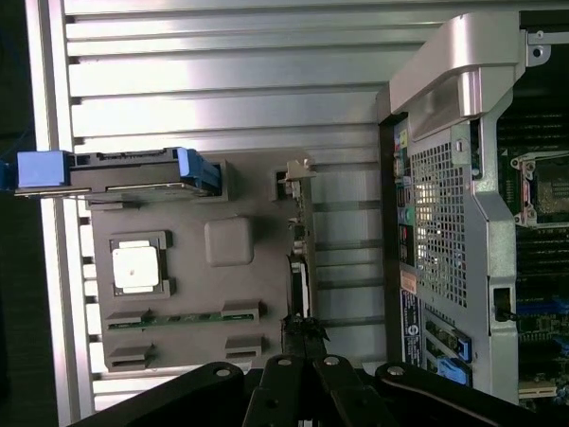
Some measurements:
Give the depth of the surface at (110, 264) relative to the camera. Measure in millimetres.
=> 363
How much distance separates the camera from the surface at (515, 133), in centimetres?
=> 36
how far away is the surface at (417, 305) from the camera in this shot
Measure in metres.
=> 0.36
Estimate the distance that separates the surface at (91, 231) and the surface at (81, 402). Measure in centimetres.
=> 18
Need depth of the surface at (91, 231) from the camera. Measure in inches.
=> 15
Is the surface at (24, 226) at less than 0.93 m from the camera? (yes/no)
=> No.
